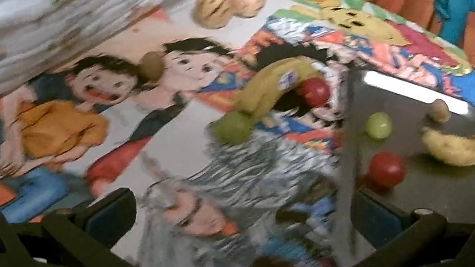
Between the cartoon-printed counter seen at x=167, y=145 and the red fruit seen at x=315, y=91, the one that comes first in depth is the cartoon-printed counter.
Of the pair the ripe banana seen at x=457, y=147 and the small brown nut seen at x=439, y=109, the one farther out is the small brown nut.
The distance from the camera to the green grape seen at x=377, y=125 comes out to 30.2 cm.
Comparing how far the small brown fruit seen at x=152, y=66 and the green fruit seen at x=232, y=125 are from the camera, the farther is the small brown fruit.
Measured across, the green fruit seen at x=232, y=125 comes to 3.5 cm.
